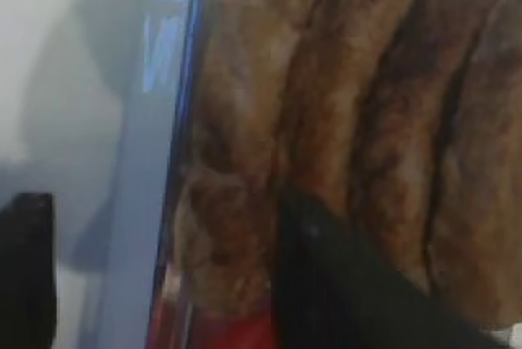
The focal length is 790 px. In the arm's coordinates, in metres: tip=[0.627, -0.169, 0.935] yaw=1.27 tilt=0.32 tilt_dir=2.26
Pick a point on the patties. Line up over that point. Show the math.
Patties: pixel (410, 146)
Where the gripper would land: (103, 141)
Error right in the picture: about 0.063 m
Error up in the picture: about 0.007 m
Picture right, in the arm's axes = (cos(yaw), sin(yaw)) = (cos(1.27), sin(1.27)) = (0.296, 0.955)
Picture up, in the arm's axes = (-sin(yaw), cos(yaw)) = (-0.955, 0.296)
Move = error right * picture right + error up * picture up = 0.063 * (0.296, 0.955) + 0.007 * (-0.955, 0.296) = (0.012, 0.062) m
Target = tip + move = (0.627, -0.169) + (0.012, 0.062) = (0.639, -0.107) m
Distance to move = sqrt(0.012^2 + 0.062^2) = 0.063 m
Lined up already (within 0.02 m)? 0.063 >= 0.02, so no
